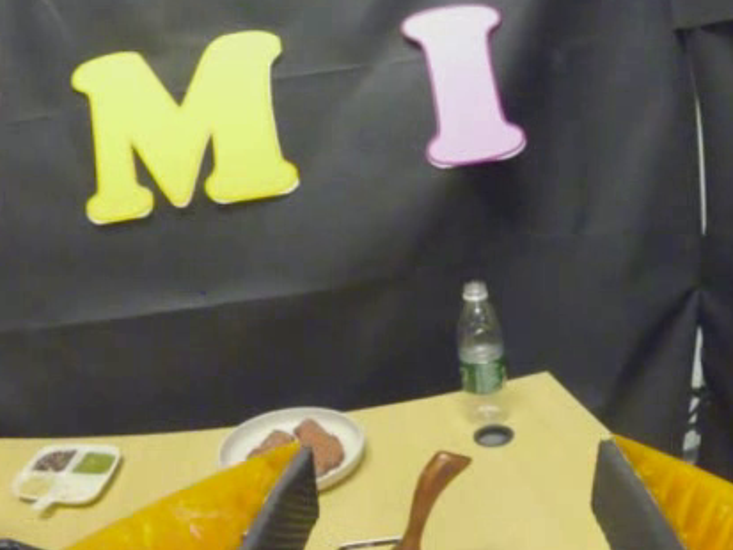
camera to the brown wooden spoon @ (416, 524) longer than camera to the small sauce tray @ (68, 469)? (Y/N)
N
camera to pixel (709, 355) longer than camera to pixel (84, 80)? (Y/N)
Y
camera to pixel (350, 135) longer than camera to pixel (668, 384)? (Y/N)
N
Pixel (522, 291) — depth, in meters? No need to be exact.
0.97 m
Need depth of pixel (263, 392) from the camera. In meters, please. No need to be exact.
0.94 m
